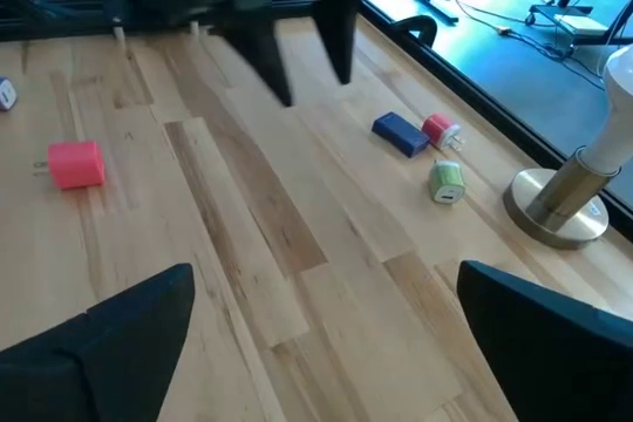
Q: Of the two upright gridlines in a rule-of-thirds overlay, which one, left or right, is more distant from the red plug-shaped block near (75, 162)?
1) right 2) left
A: 1) right
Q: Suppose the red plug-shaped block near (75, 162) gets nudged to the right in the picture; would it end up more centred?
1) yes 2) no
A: 1) yes
